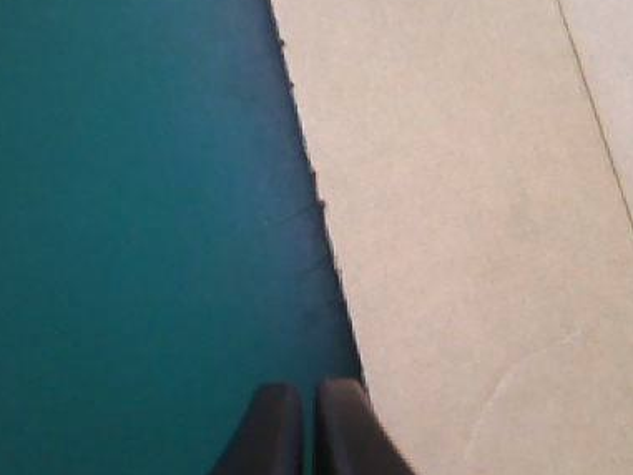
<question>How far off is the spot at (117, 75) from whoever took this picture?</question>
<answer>The camera depth at the spot at (117, 75) is 28.3 centimeters.</answer>
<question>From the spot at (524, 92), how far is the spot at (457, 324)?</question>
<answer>distance from the spot at (524, 92) to the spot at (457, 324) is roughly 8.2 centimeters</answer>
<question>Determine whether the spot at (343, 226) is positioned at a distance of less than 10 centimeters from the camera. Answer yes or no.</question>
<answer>no</answer>
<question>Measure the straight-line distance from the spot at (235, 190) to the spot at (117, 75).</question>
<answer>Measured in 3D, the distance from the spot at (235, 190) to the spot at (117, 75) is 5.9 centimeters.</answer>
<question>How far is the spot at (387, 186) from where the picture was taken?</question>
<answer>In this image, the depth of the spot at (387, 186) is roughly 27.3 centimeters.</answer>
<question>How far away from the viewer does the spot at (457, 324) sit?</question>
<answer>The depth of the spot at (457, 324) is 26.5 centimeters.</answer>
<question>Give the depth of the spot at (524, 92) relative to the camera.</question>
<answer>Along the camera's viewing axis, the spot at (524, 92) is 27.7 centimeters out.</answer>
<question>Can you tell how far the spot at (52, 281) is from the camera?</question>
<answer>Seen from the camera, the spot at (52, 281) lies at a depth of 27.2 centimeters.</answer>
